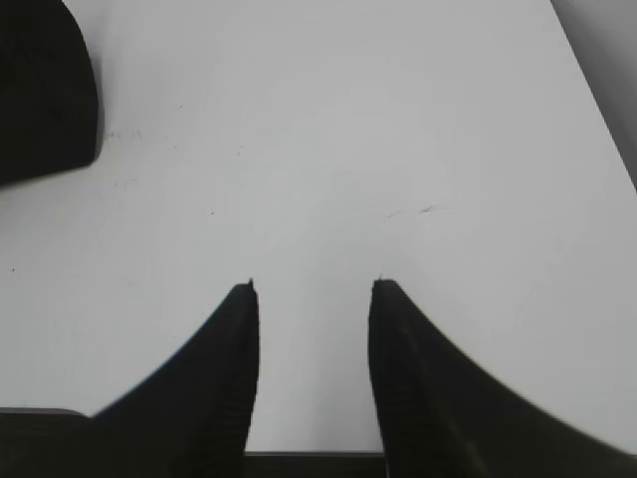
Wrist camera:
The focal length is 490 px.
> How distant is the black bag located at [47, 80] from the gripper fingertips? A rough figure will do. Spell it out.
Thirty-four centimetres.
